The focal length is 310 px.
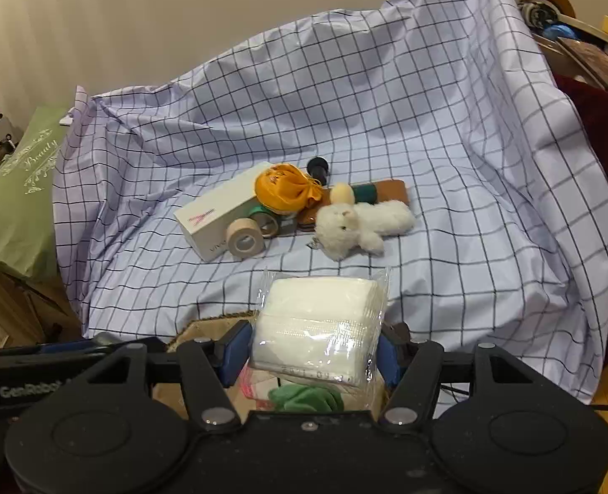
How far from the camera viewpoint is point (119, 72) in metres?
0.576

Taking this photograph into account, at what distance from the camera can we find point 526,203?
313 mm

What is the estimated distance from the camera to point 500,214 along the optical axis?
0.316m

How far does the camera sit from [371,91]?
53.9 cm

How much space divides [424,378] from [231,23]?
69.1cm

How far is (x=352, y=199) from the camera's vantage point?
0.370 metres

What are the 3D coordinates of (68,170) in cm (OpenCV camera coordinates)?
(-47.2, -15.5, 48.2)

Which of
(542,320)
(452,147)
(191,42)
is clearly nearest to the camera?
(542,320)

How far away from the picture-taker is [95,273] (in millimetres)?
473

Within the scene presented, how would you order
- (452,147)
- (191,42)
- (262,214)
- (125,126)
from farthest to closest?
(125,126), (191,42), (452,147), (262,214)

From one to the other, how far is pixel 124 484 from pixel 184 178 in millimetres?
682

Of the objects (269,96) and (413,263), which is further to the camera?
(269,96)

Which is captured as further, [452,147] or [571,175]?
[452,147]

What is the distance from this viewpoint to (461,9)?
0.415 m

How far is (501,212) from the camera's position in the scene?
1.040ft

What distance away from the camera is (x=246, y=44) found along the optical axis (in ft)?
1.724

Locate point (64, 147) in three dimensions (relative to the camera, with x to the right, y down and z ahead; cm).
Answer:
(-49.7, -20.7, 48.3)

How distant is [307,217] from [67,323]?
4.985ft

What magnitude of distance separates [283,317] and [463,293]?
23.2cm

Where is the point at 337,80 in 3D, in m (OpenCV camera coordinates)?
(0.063, -0.320, 0.539)

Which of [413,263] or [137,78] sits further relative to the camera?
[137,78]

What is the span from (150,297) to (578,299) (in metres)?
0.548

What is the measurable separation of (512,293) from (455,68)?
0.433 metres
